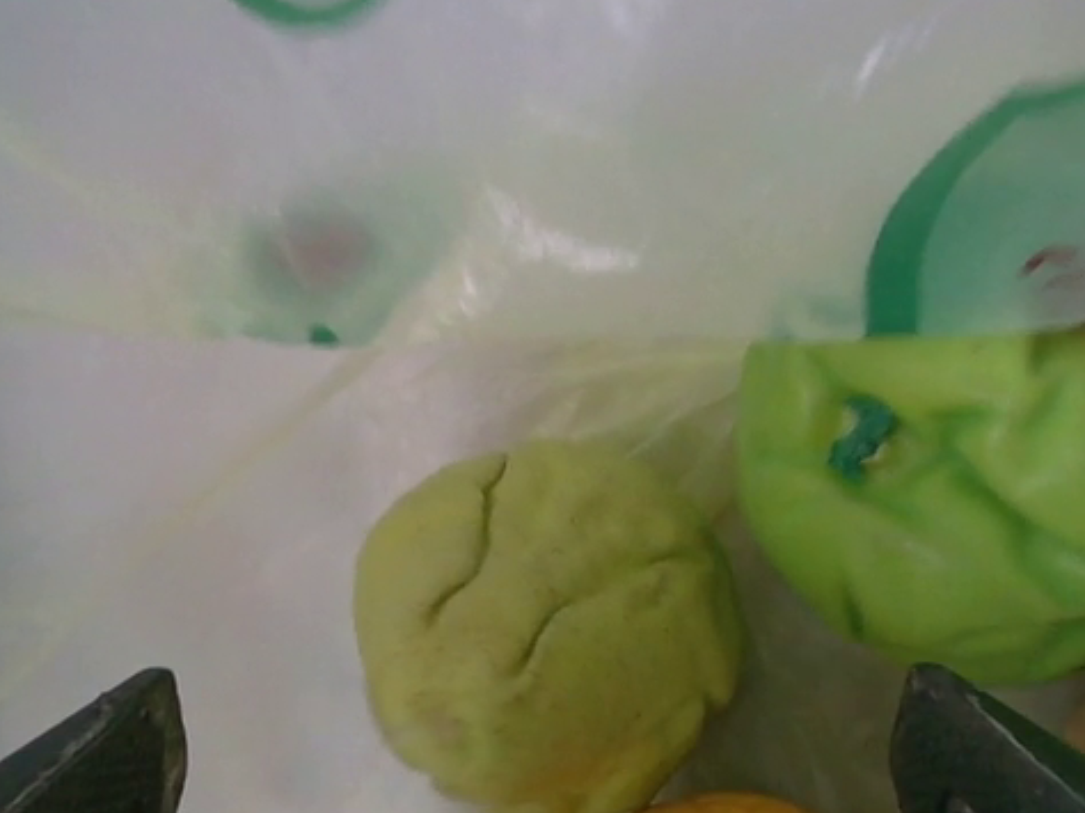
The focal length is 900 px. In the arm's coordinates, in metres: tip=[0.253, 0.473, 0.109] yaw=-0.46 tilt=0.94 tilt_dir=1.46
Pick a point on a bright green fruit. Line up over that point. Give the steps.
Bright green fruit: pixel (983, 491)
Going straight down, the gripper lands at: (694, 735)
Error right in the picture ≈ 0.047 m
Error up in the picture ≈ 0.028 m
Picture right, in the arm's axes = (cos(yaw), sin(yaw)) = (cos(-0.46), sin(-0.46)) = (0.896, -0.444)
Picture up, in the arm's axes = (-sin(yaw), cos(yaw)) = (0.444, 0.896)
Move = error right × picture right + error up × picture up = 0.047 × (0.896, -0.444) + 0.028 × (0.444, 0.896) = (0.055, 0.004) m
Target = tip + move = (0.253, 0.473) + (0.055, 0.004) = (0.308, 0.477) m
Distance to move = √(0.055² + 0.004²) = 0.055 m
Lined up already (within 0.02 m)? 0.055 ≥ 0.02, so no
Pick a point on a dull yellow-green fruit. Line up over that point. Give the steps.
Dull yellow-green fruit: pixel (548, 630)
Going straight down, the gripper lands at: (694, 735)
Error right in the picture ≈ -0.016 m
Error up in the picture ≈ 0.014 m
Picture right, in the arm's axes = (cos(yaw), sin(yaw)) = (cos(-0.46), sin(-0.46)) = (0.896, -0.444)
Picture up, in the arm's axes = (-sin(yaw), cos(yaw)) = (0.444, 0.896)
Move = error right × picture right + error up × picture up = -0.016 × (0.896, -0.444) + 0.014 × (0.444, 0.896) = (-0.008, 0.020) m
Target = tip + move = (0.253, 0.473) + (-0.008, 0.020) = (0.245, 0.493) m
Distance to move = √((-0.008)² + 0.020²) = 0.022 m
Lined up already (within 0.02 m)? 0.022 ≥ 0.02, so no
